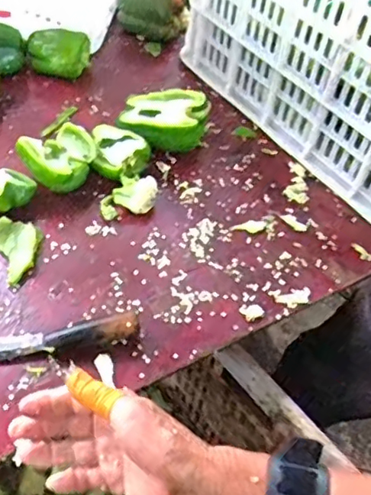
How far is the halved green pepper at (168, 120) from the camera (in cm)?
77.1
